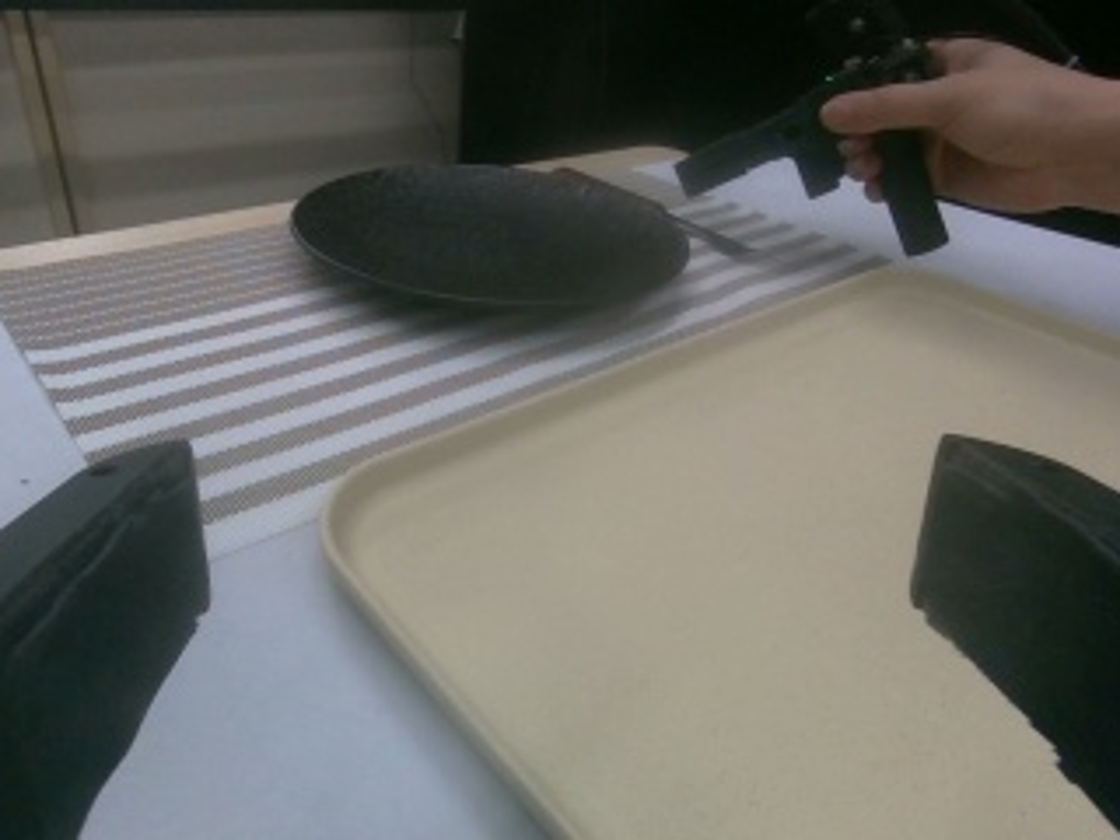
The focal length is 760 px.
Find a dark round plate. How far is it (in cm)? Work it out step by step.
Location: (463, 236)
Opposite edges: (292, 221), (686, 249)
Apparent size = √((686 - 292)² + (249 - 221)²) = 395 px
Real size ≈ 20.2 cm
Distance = focal length × real size / apparent size = 760 × 20.2 / 395 = 38.9 cm
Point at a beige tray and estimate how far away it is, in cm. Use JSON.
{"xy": [624, 554], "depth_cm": 22.4}
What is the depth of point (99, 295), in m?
0.347
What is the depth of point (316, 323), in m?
0.337
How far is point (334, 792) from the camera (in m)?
0.160
